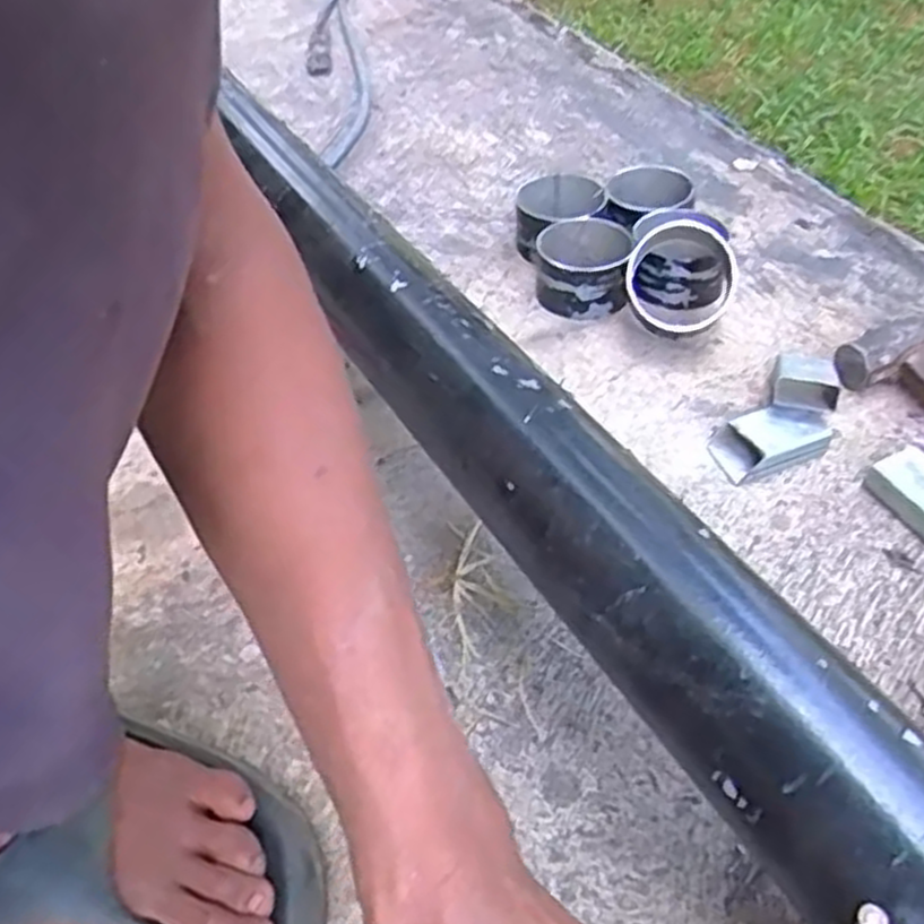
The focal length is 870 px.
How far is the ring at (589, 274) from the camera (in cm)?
66.8
